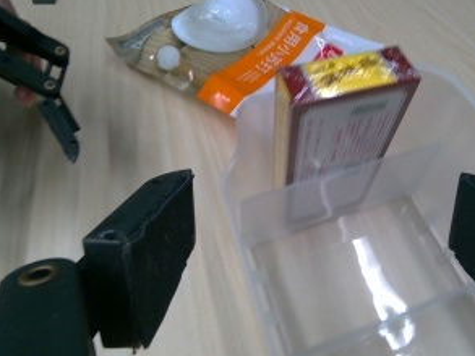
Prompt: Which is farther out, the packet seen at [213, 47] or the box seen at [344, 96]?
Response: packet

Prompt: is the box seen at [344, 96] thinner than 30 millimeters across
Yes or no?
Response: no

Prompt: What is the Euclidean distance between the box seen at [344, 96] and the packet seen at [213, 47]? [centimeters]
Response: 20.4

